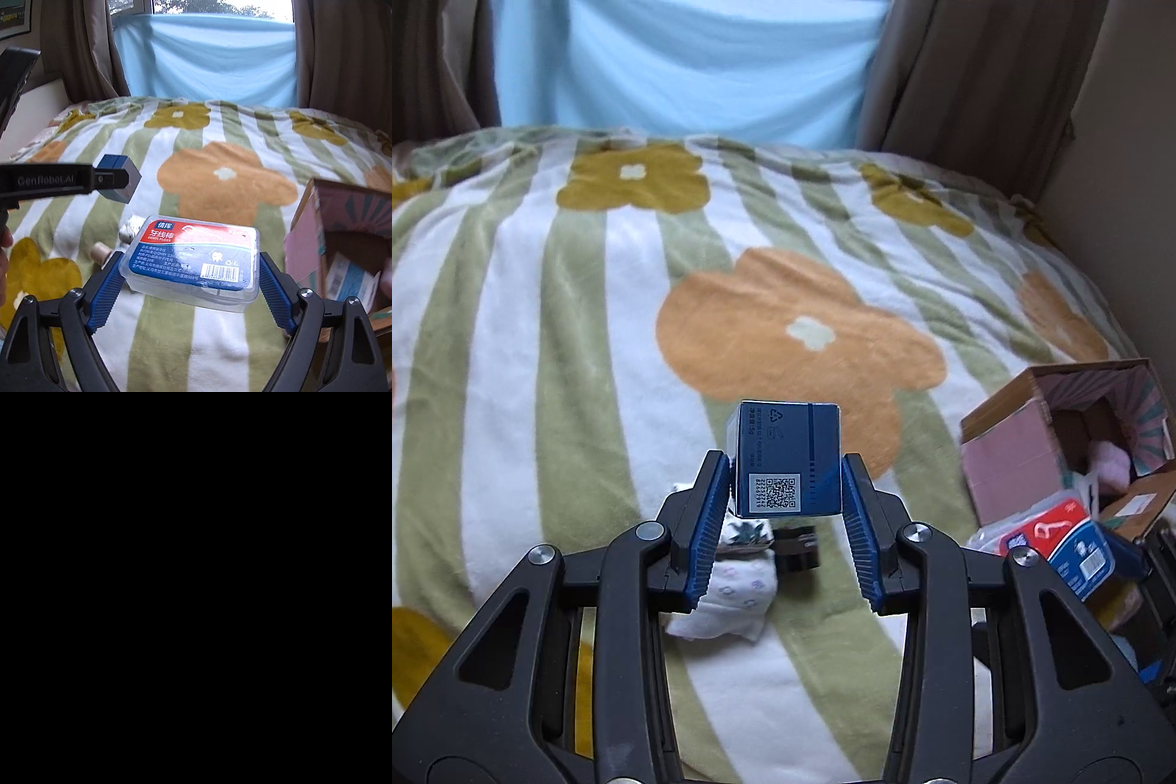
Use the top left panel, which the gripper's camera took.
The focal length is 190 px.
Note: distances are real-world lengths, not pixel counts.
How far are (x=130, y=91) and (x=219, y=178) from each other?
1.046 m

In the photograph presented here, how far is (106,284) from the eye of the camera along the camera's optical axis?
0.254ft

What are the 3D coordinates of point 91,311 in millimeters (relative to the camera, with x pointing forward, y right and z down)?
(59, -45, 50)

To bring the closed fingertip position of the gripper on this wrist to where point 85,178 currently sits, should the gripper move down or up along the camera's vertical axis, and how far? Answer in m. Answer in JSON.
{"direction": "up", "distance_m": 0.054}

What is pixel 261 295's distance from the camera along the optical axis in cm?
20.7

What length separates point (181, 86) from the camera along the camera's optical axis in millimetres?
994

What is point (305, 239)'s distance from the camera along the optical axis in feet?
0.563

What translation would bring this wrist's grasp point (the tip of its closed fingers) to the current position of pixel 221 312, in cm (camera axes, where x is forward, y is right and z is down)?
(7.2, 3.7, 10.3)

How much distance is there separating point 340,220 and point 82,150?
611mm

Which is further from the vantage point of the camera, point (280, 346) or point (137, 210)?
point (137, 210)

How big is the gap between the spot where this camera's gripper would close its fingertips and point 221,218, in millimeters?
177

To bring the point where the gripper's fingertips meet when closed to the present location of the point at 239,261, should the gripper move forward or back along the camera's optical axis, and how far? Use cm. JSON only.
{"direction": "back", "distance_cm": 3.4}

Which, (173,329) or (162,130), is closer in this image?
(173,329)

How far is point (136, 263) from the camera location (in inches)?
3.65

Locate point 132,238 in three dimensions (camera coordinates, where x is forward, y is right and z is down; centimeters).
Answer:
(25.0, -9.0, 6.0)

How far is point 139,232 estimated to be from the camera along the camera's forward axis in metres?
0.112

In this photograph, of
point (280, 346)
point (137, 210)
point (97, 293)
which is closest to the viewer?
point (97, 293)

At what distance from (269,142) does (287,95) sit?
0.659 meters

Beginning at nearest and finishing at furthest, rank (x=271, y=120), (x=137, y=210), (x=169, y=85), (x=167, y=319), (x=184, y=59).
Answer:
(x=167, y=319)
(x=137, y=210)
(x=271, y=120)
(x=184, y=59)
(x=169, y=85)

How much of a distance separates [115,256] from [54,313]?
53 millimetres

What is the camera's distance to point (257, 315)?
0.186 metres

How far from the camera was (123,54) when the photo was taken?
851 mm

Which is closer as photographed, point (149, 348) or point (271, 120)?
point (149, 348)

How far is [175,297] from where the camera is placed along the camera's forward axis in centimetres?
9.2

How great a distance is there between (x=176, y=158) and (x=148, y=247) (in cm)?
34.9

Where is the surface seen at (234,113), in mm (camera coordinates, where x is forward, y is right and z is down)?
(681, 154, -331)

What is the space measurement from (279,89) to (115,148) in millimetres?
989
